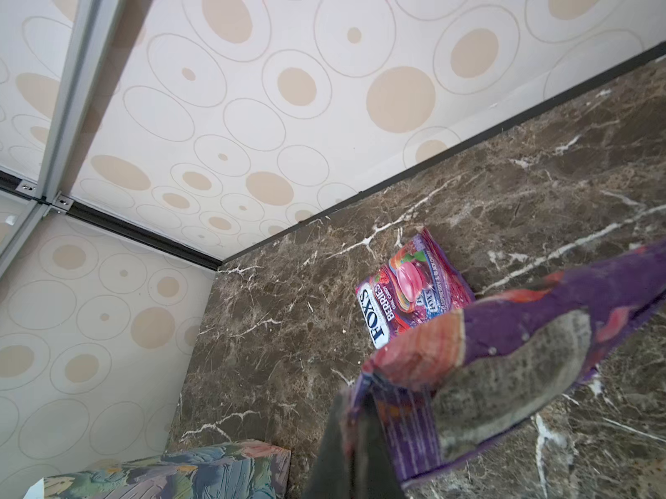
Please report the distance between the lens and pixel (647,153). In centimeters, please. 25.8 centimeters.
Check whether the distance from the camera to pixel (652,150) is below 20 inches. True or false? True.
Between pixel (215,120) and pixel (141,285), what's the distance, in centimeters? 55.9 centimeters.
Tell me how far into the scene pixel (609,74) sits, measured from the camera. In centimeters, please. 32.4 centimeters.
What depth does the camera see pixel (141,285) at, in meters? 0.827 meters.
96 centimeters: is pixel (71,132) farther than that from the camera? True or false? False.
